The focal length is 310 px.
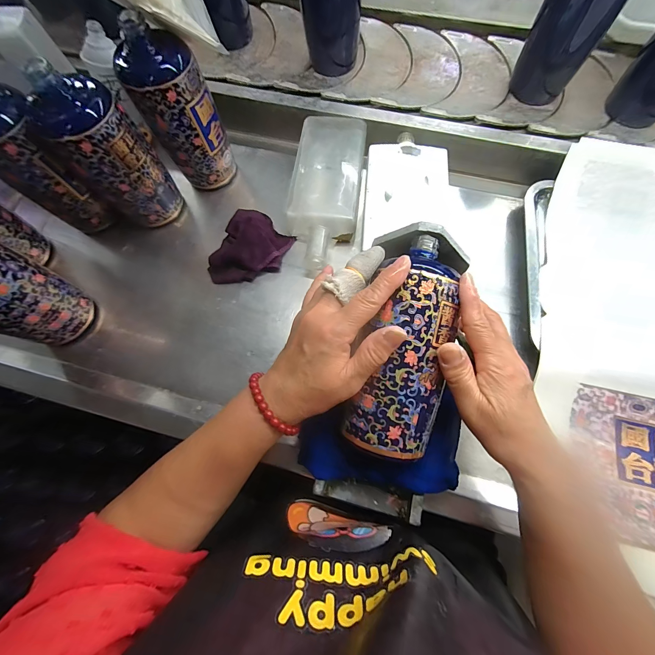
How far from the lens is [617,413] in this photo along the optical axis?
1.084 feet

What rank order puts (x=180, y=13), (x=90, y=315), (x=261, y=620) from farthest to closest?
(x=90, y=315), (x=180, y=13), (x=261, y=620)

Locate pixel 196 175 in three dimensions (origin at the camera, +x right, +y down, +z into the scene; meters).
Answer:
(-0.178, -0.209, 0.427)

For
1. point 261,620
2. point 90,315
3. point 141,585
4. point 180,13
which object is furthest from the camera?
point 90,315

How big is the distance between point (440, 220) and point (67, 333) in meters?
0.475

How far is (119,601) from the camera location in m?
0.231

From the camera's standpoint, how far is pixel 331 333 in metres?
0.234

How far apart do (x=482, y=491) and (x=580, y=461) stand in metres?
0.118

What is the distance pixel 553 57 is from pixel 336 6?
11.65 inches

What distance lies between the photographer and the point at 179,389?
15.20 inches

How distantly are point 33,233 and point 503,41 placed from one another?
29.25 inches

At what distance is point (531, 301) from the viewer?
1.167 ft

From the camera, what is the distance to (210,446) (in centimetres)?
26.9

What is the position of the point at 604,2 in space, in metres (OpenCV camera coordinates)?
(0.315, -0.369, 0.331)

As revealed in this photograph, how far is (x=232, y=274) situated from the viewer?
403mm

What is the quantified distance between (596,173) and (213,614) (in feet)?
2.004

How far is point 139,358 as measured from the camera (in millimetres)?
407

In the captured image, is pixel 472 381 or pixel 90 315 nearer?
pixel 472 381

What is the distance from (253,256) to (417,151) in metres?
0.259

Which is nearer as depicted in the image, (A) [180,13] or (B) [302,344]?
(B) [302,344]

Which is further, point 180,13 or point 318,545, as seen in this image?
point 180,13

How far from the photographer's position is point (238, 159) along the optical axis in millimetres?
472

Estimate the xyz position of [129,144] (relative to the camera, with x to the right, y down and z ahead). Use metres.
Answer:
(-0.212, -0.198, 0.338)
